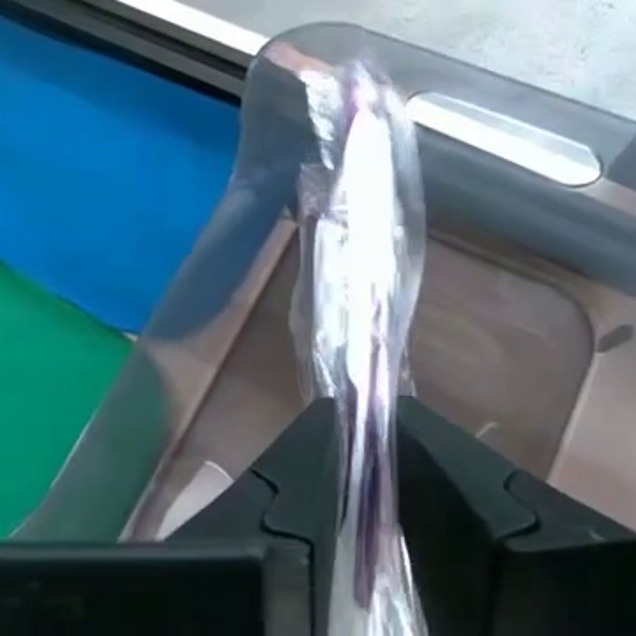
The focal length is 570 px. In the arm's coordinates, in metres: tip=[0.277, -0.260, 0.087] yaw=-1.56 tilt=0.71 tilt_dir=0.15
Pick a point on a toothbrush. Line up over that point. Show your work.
Toothbrush: at (355, 265)
Where the gripper would land: (371, 413)
Error right in the image: about -0.002 m
Error up in the image: about 0.029 m
Image right, in the arm's axes = (cos(yaw), sin(yaw)) = (cos(-1.56), sin(-1.56)) = (0.011, -1.000)
Image up, in the arm's axes = (-sin(yaw), cos(yaw)) = (1.000, 0.011)
Move = error right * image right + error up * image up = -0.002 * (0.011, -1.000) + 0.029 * (1.000, 0.011) = (0.029, 0.002) m
New position = tip + move = (0.277, -0.260) + (0.029, 0.002) = (0.306, -0.258) m
Length of the move = sqrt(0.029^2 + 0.002^2) = 0.029 m
Already lined up (within 0.02 m)? 0.029 >= 0.02, so no
